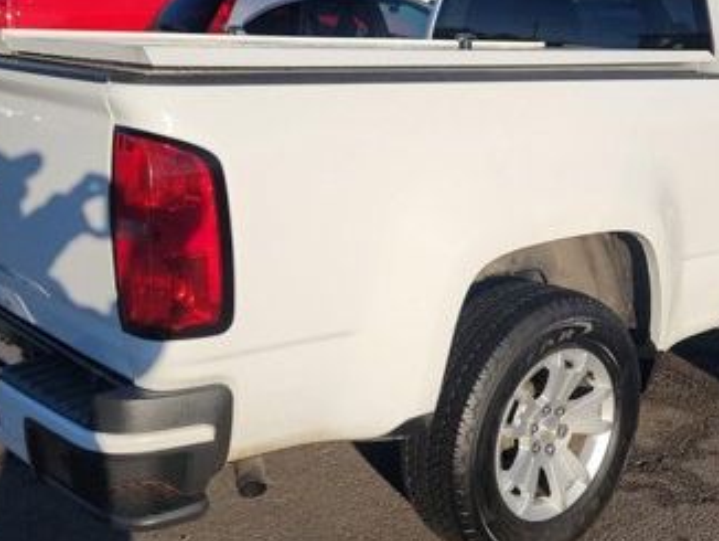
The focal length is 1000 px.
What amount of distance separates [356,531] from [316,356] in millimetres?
1070

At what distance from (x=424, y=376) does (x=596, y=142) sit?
2.85ft

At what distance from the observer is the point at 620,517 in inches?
131

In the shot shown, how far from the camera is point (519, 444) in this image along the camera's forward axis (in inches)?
118

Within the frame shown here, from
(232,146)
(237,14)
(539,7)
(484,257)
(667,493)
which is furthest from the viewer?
(237,14)

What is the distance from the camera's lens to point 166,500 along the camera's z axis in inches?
94.7

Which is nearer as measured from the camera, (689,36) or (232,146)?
(232,146)

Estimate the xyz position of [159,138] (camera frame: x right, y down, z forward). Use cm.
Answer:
(-42, -29, 222)

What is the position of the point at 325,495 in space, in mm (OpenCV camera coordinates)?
(-111, 776, 3578)

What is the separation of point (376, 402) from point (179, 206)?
0.73 m

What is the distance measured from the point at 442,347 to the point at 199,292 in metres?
0.69

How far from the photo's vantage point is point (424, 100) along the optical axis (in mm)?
2520

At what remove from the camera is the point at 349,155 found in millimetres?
2393

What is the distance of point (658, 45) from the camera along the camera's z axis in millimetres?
3680

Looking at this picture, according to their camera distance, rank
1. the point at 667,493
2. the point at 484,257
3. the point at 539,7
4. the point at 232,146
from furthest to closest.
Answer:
the point at 539,7 > the point at 667,493 > the point at 484,257 > the point at 232,146

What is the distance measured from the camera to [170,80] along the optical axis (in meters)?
2.24

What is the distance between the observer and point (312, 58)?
250cm

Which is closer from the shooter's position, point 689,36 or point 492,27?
point 689,36

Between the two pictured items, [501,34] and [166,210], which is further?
[501,34]

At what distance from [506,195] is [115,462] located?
3.83ft

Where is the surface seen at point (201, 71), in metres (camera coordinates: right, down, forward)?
(-0.36, -0.45, 2.32)

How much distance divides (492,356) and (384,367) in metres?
0.34

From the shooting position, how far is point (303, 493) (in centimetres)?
360
